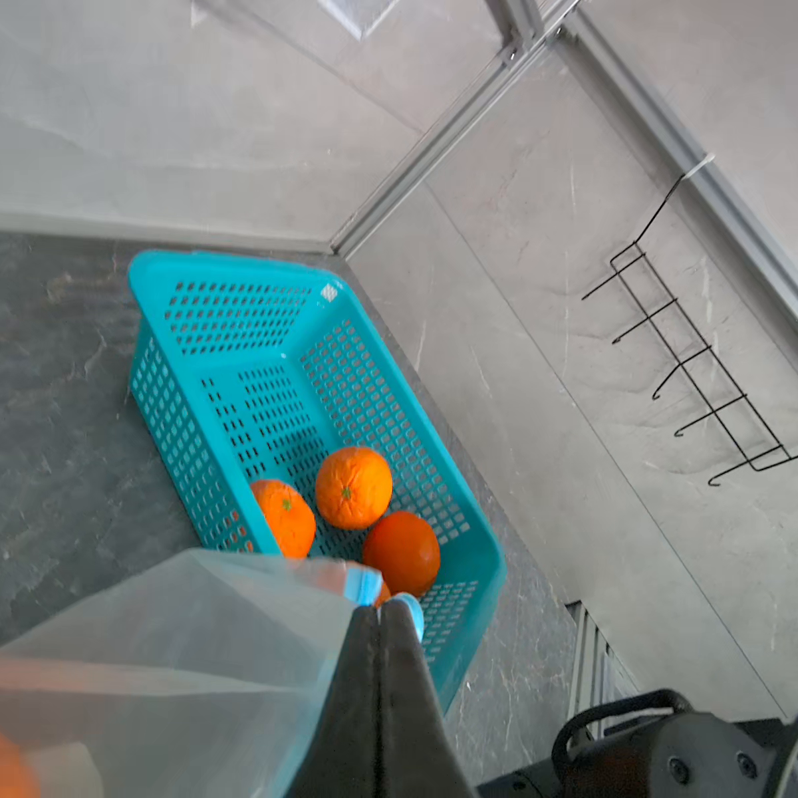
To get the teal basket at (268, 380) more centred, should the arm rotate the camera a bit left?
Yes.
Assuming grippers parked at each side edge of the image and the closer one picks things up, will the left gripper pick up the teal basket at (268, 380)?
Yes.
